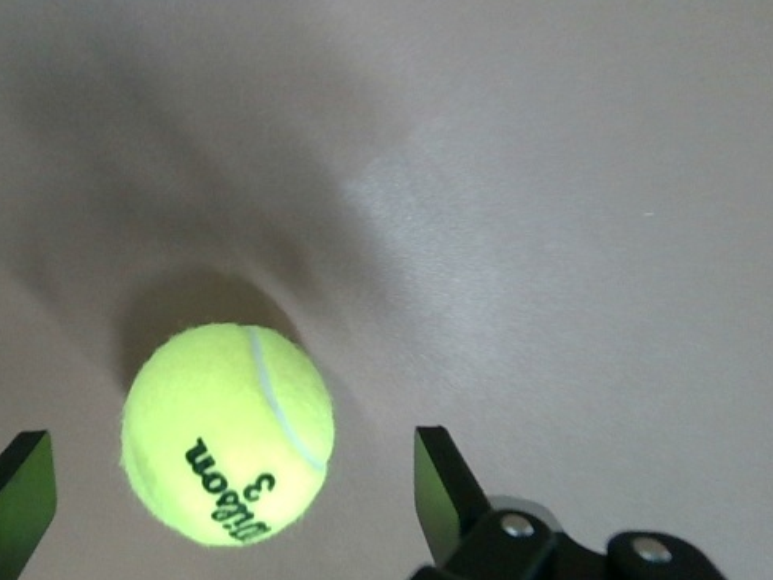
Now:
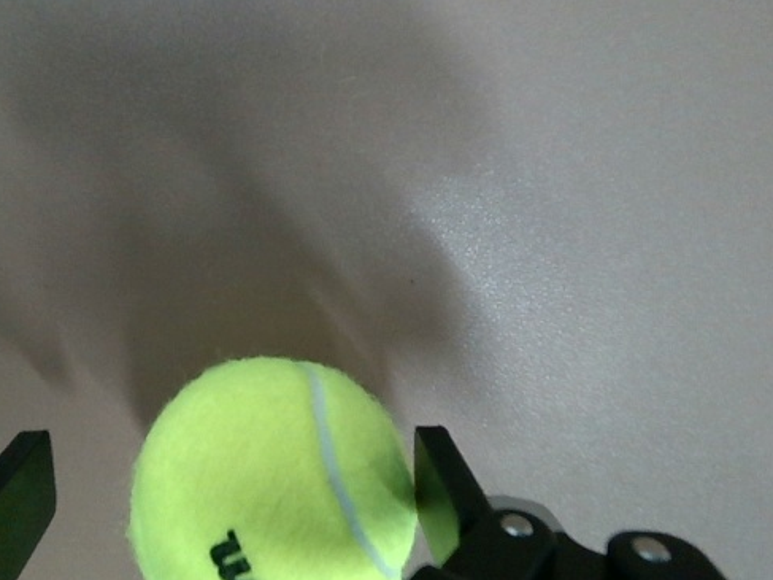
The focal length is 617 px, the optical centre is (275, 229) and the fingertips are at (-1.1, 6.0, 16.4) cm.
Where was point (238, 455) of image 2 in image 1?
[201, 387]
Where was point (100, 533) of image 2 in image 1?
[103, 497]
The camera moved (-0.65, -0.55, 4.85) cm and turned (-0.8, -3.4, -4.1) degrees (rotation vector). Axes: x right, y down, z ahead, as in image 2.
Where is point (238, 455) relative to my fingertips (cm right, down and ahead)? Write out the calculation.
Same point in image 1: (201, 387)
Lens distortion: small
Corrected for the turn = (201, 387) rotated by (0.8, 3.4, 4.1) degrees = (227, 373)
Parallax in y = 373 - 455 = -82 px
Pixels from centre = 373 - 229 = 144 px
Depth = (focal length * move down - pixels from centre * move ahead) / parallax = (617 * (-0.55) - 144 * 4.85) / (-82) = (-339.35 - 698.4) / (-82) = -1037.75 / (-82) = 12.7 cm
Right of the camera = (x - centre x) * depth / focal length = (238 - 275) * 12.7 / 617 = -0.8 cm
Down from the camera = (y - centre y) * depth / focal length = (455 - 229) * 12.7 / 617 = 4.7 cm
Offset = (right, down, depth) - fingertips = (-0.8, 4.7, 12.7) - (-1.1, 6.0, 16.4) = (0.3, -1.3, -3.7) cm
Between the fingers? maybe
